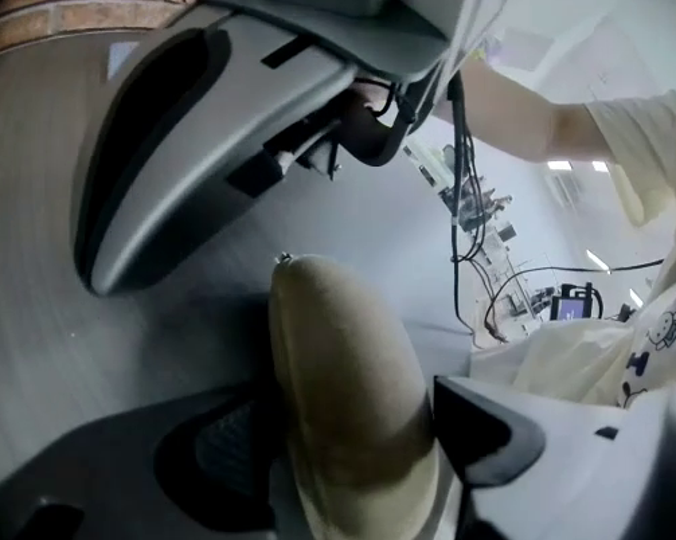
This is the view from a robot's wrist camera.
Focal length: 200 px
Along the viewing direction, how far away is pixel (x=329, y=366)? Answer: 89mm.
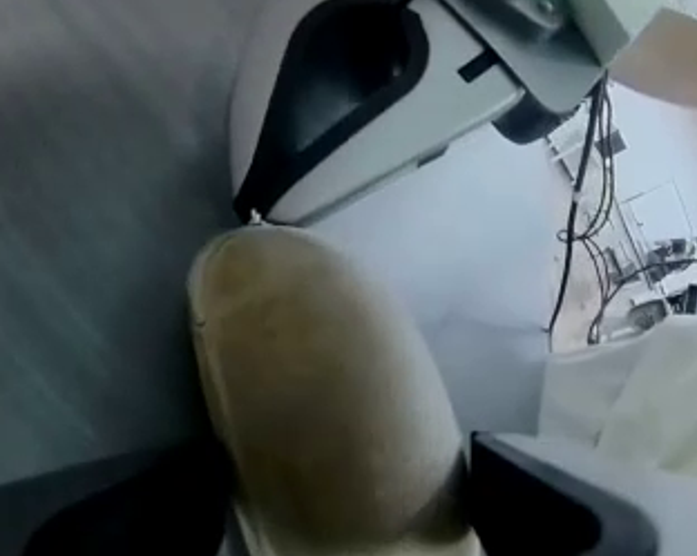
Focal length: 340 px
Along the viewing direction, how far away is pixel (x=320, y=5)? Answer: 96mm.
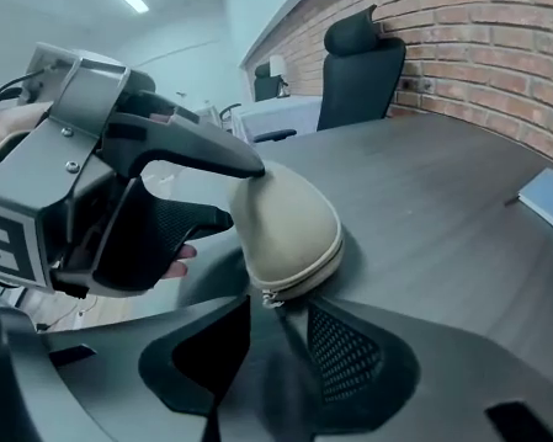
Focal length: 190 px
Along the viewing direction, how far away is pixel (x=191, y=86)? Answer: 2861mm.
